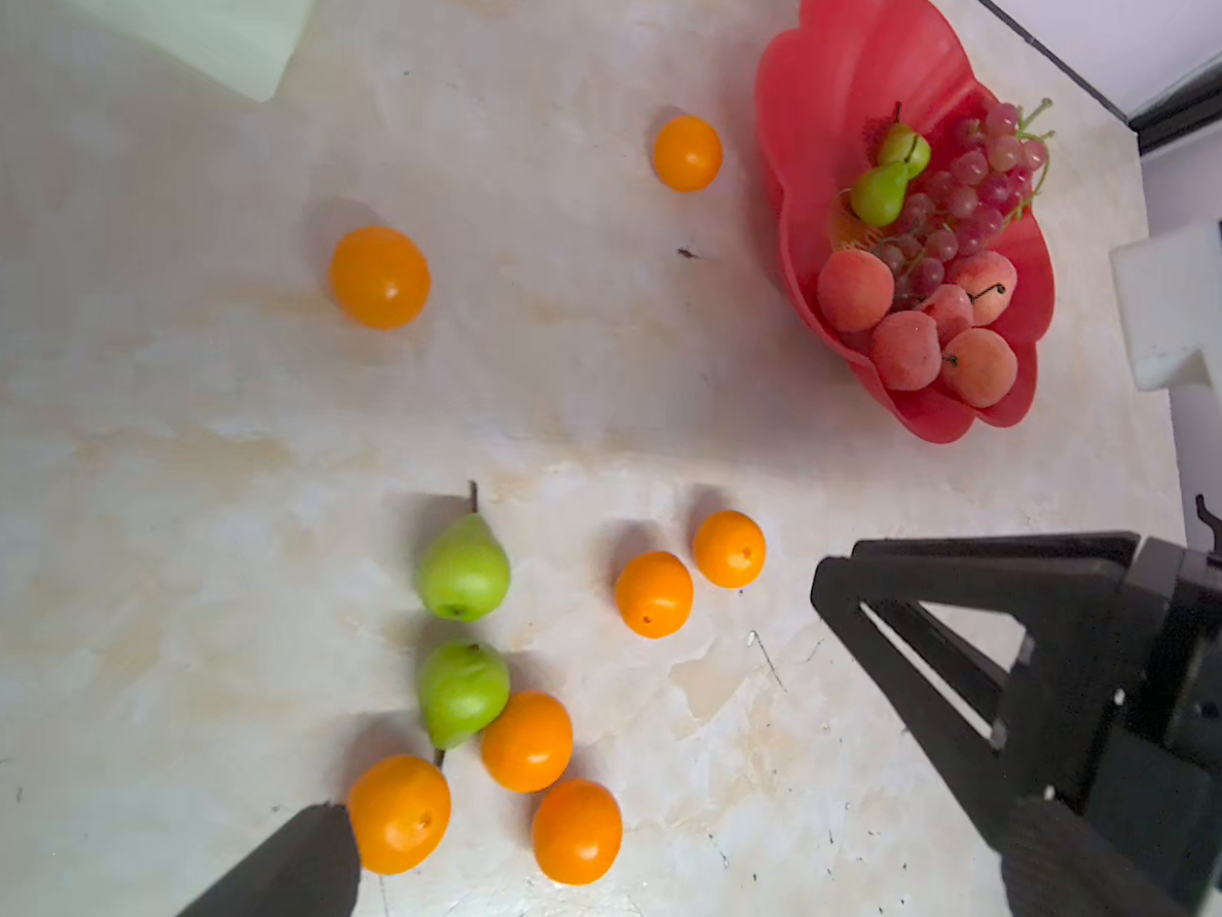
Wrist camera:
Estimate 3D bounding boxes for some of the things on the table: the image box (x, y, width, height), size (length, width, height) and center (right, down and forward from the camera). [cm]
1. orange fruit: [481, 691, 92, 103]; [2.8, 2.8, 2.8]; [-3.4, 9.4, 25.3] cm
2. orange fruit: [532, 779, 91, 106]; [2.9, 2.7, 2.9]; [-1.7, 12.6, 25.6] cm
3. orange fruit: [616, 551, 78, 87]; [2.9, 2.5, 2.9]; [1.4, 5.3, 28.7] cm
4. orange fruit: [654, 115, 70, 77]; [2.7, 2.6, 2.8]; [3.3, -13.3, 33.0] cm

